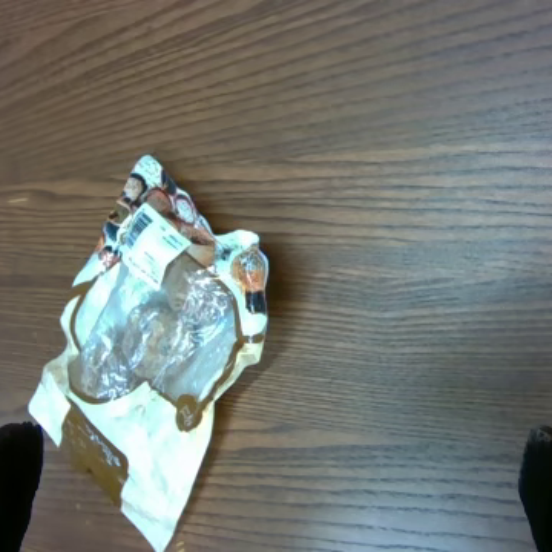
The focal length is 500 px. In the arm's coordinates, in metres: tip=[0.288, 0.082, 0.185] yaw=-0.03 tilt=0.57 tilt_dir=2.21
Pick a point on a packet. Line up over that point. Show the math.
Packet: pixel (164, 319)
Spot straight below the gripper: (408, 338)
Offset right in the image ≈ -0.141 m
Offset up in the image ≈ 0.008 m
Image right, in the arm's axes = (cos(yaw), sin(yaw)) = (cos(-0.03), sin(-0.03)) = (1.000, -0.030)
Image up, in the arm's axes = (-sin(yaw), cos(yaw)) = (0.030, 1.000)
Move = offset right × image right + offset up × image up = -0.141 × (1.000, -0.030) + 0.008 × (0.030, 1.000) = (-0.141, 0.012) m
New position = tip + move = (0.288, 0.082) + (-0.141, 0.012) = (0.147, 0.094) m
Distance to move = √((-0.141)² + 0.012²) = 0.142 m
Lined up already (within 0.02 m)? 0.142 ≥ 0.02, so no
